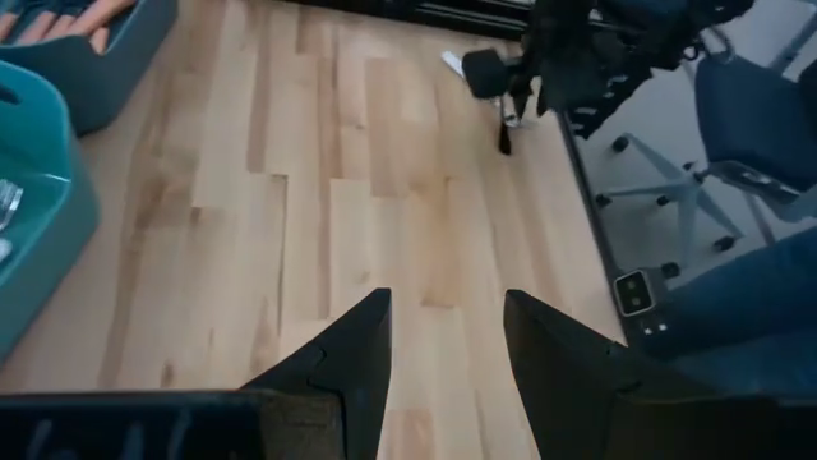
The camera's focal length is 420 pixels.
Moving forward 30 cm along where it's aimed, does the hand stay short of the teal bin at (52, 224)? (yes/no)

No

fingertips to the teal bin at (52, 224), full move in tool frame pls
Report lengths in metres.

Go 0.263 m to the left, 0.036 m down and 0.174 m forward.

